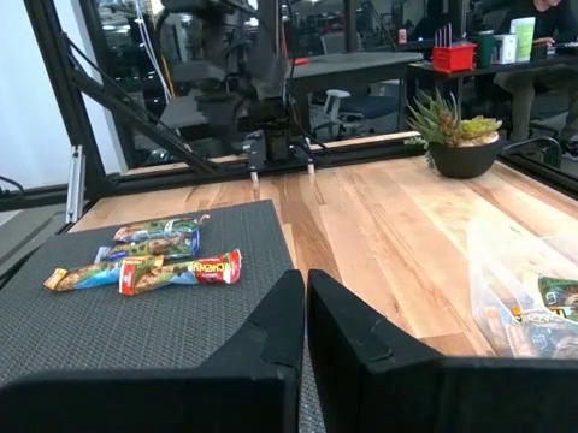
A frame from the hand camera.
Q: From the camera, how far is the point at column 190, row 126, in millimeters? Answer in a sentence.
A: From the viewpoint of this photo, the point at column 190, row 126 is 1086 mm away.
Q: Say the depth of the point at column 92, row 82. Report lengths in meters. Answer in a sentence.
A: From where the picture was taken, the point at column 92, row 82 is about 0.676 m away.
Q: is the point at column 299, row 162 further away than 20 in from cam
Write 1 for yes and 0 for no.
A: 1
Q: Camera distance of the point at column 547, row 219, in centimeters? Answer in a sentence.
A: From the lens, the point at column 547, row 219 is about 48.5 cm away.
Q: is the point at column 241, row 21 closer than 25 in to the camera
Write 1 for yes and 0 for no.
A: 1
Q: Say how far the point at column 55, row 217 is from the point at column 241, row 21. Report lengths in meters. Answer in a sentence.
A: Measured point to point, the point at column 55, row 217 and the point at column 241, row 21 are 0.515 m apart.
